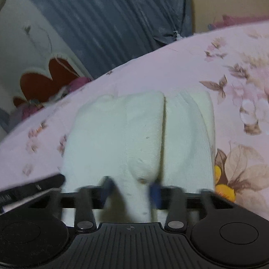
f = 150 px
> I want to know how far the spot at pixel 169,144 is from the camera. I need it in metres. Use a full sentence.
The camera is separated from the spot at pixel 169,144 by 0.153 m.
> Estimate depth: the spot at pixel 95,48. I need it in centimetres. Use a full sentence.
The camera sees the spot at pixel 95,48 at a depth of 131.6 cm.
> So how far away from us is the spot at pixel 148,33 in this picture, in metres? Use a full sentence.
The camera is separated from the spot at pixel 148,33 by 1.169 m.
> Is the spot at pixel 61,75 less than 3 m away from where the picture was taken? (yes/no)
yes
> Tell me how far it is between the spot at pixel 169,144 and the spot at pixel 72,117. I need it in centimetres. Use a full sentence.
Measured point to point, the spot at pixel 169,144 and the spot at pixel 72,117 are 30.3 cm apart.
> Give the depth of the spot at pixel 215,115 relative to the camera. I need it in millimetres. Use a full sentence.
The estimated depth of the spot at pixel 215,115 from the camera is 182 mm.
